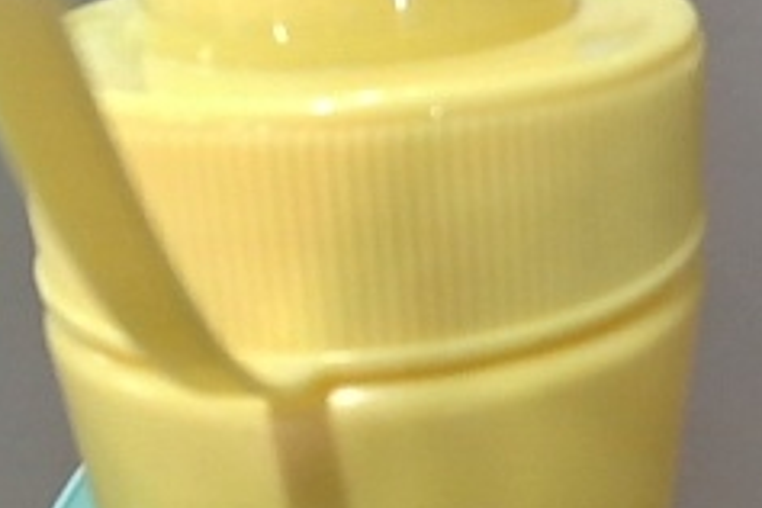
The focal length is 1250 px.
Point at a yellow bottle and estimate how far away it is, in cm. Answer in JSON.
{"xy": [409, 130], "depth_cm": 7.0}
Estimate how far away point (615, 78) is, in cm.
7.7
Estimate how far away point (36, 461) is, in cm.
44.9
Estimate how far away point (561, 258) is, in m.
0.077
